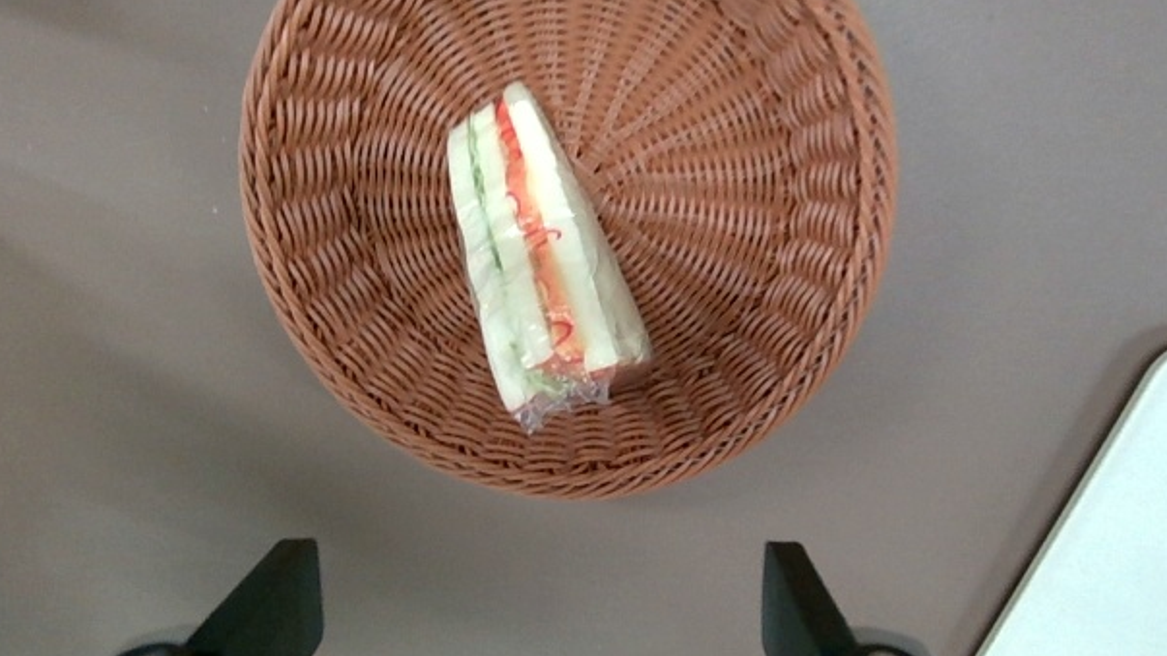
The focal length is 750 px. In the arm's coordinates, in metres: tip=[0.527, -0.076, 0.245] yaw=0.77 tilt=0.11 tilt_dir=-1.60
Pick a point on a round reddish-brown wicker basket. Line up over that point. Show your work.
Round reddish-brown wicker basket: pixel (792, 68)
Going straight down, the gripper lands at: (591, 382)
Error right in the picture ~ 0.084 m
Error up in the picture ~ 0.115 m
Picture right, in the arm's axes = (cos(yaw), sin(yaw)) = (cos(0.77), sin(0.77)) = (0.718, 0.696)
Picture up, in the arm's axes = (-sin(yaw), cos(yaw)) = (-0.696, 0.718)
Move = error right * picture right + error up * picture up = 0.084 * (0.718, 0.696) + 0.115 * (-0.696, 0.718) = (-0.020, 0.141) m
Target = tip + move = (0.527, -0.076) + (-0.020, 0.141) = (0.507, 0.065) m
Distance to move = sqrt((-0.020)**2 + 0.141**2) = 0.142 m
Lined up to begin with (within 0.02 m)? 0.142 >= 0.02, so no
